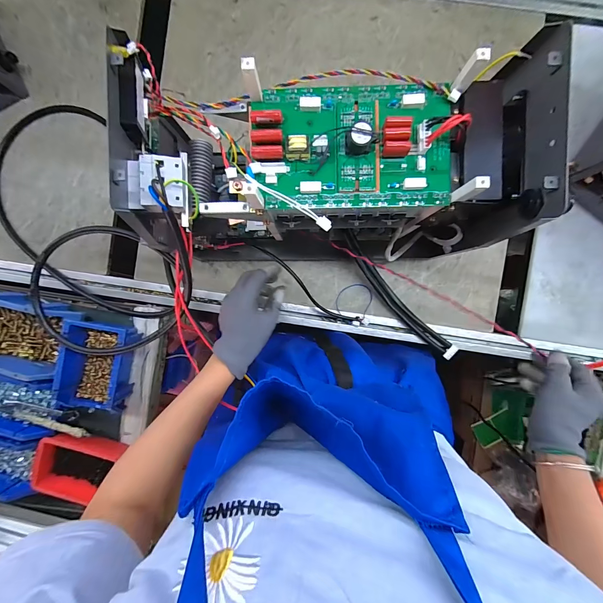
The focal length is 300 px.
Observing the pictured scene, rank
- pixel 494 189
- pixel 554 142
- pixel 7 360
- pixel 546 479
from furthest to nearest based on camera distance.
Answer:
pixel 7 360 → pixel 546 479 → pixel 494 189 → pixel 554 142

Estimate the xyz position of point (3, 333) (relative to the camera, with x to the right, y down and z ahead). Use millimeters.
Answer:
(-539, 57, 547)

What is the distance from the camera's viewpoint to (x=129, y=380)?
1.855 feet

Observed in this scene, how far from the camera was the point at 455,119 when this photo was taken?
11.38 inches

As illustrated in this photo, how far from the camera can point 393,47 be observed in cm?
57.2

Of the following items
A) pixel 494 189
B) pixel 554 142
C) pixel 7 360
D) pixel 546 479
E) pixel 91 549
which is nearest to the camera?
pixel 91 549

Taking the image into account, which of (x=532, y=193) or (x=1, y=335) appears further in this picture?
(x=1, y=335)

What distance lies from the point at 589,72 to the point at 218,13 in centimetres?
71.1

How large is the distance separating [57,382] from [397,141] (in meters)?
0.615

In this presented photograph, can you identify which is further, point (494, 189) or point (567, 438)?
point (567, 438)

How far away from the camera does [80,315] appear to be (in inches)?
21.56

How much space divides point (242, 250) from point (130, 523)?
418 millimetres

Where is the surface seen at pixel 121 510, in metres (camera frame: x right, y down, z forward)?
(-0.183, 0.213, 0.309)

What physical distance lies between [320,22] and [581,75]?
50.9 centimetres

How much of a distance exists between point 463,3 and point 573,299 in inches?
23.40

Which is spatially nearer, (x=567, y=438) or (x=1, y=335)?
(x=567, y=438)

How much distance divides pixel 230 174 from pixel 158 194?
0.255 ft

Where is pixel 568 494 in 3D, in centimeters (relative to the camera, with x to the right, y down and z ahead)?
(30.7, 22.3, 34.9)

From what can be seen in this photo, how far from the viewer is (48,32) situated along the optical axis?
58.1 cm

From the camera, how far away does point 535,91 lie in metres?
0.308

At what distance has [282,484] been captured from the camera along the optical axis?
21.6 cm

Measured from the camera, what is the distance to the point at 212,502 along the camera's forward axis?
0.209m

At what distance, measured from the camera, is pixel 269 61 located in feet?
1.886
